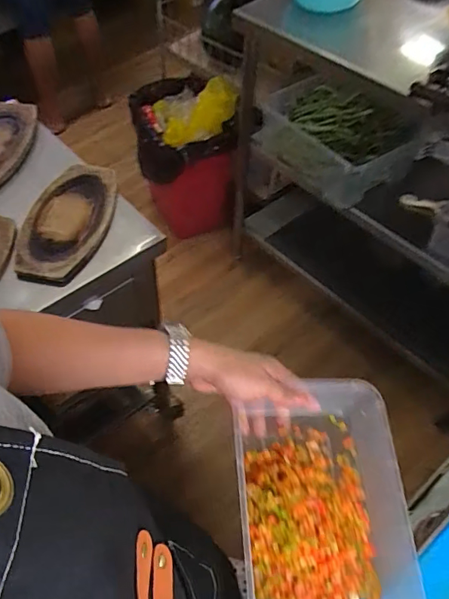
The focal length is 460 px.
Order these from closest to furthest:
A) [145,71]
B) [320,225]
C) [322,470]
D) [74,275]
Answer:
[322,470] < [74,275] < [320,225] < [145,71]

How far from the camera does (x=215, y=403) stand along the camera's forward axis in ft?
4.759

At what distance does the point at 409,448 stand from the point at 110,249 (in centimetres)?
111.8

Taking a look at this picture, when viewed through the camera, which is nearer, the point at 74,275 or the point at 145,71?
the point at 74,275

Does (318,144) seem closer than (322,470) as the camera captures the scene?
No

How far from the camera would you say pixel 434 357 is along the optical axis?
58.58 inches

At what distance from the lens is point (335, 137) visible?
1321mm

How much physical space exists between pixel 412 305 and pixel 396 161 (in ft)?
1.477

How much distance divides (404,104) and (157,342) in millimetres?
1104

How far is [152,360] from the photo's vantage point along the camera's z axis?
1.415 ft

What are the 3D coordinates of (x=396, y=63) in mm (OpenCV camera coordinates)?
(419, -572, 1332)

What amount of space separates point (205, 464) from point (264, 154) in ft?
3.207

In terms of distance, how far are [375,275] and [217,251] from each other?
576 millimetres

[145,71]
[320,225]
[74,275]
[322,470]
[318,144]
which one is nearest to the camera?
[322,470]

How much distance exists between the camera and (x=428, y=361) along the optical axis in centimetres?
150.0

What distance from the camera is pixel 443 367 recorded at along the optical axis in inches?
57.78

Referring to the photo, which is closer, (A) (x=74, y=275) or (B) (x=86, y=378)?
(B) (x=86, y=378)

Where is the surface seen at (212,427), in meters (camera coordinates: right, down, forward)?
(-0.041, 0.409, 1.441)

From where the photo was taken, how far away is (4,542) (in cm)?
16.7

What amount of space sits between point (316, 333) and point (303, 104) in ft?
2.382

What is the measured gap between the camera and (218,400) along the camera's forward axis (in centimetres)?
145.2

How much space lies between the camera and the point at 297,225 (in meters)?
1.738

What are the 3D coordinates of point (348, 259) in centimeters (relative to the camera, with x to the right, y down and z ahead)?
(41.7, -12.3, 170.3)
